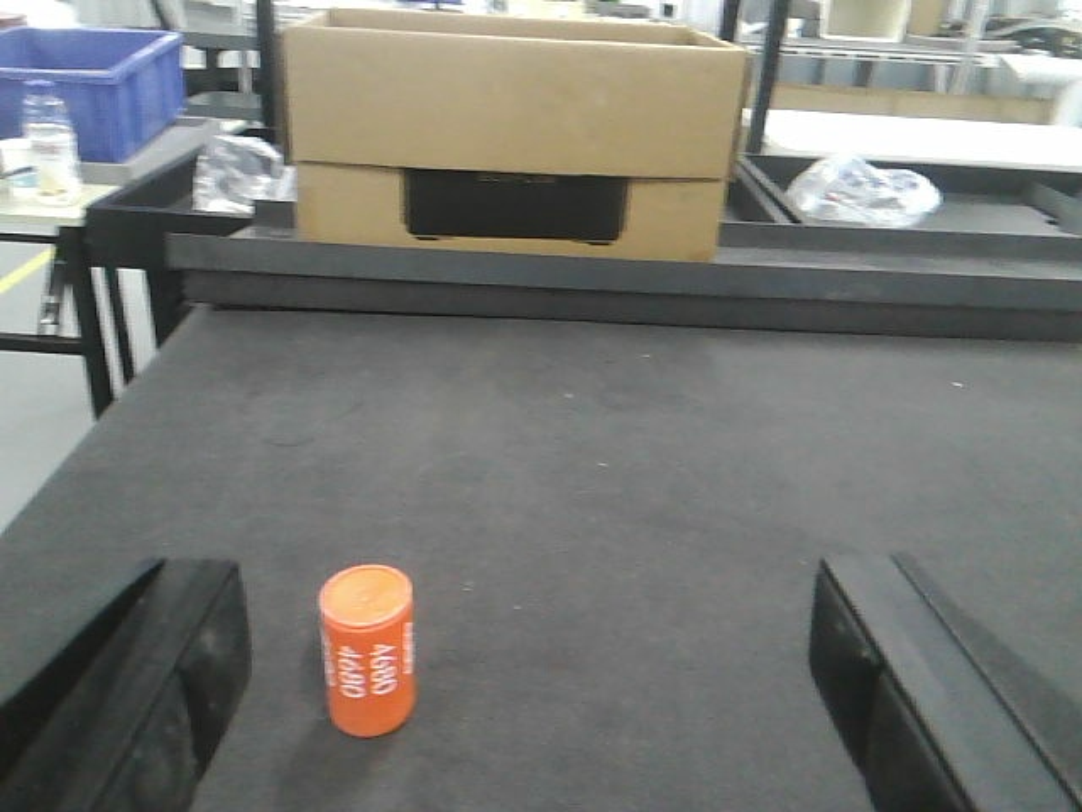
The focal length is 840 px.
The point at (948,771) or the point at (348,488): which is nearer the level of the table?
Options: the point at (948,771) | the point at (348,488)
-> the point at (348,488)
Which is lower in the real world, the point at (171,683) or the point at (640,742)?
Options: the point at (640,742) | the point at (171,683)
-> the point at (640,742)
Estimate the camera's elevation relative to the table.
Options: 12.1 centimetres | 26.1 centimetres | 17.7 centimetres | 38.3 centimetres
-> 38.3 centimetres
